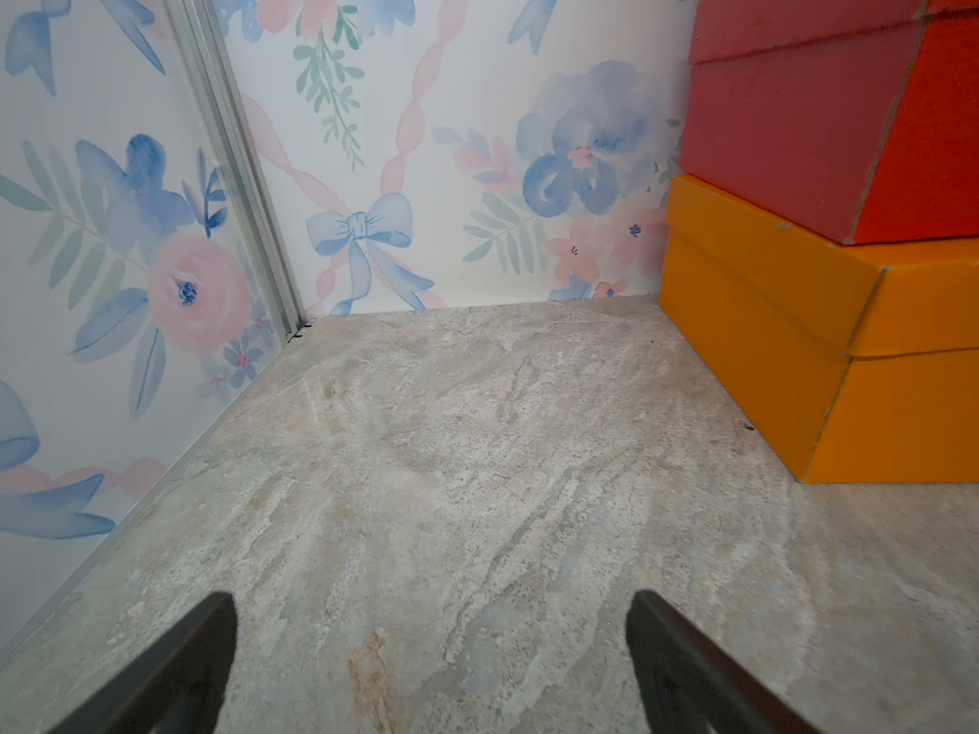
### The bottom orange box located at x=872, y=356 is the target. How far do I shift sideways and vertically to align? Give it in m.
right by 0.201m / up by 0.010m

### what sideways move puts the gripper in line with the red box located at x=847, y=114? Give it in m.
right by 0.183m

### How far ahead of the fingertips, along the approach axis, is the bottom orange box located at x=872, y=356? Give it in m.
0.109m

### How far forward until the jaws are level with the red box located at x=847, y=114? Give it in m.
0.149m

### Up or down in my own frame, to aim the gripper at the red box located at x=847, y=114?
up

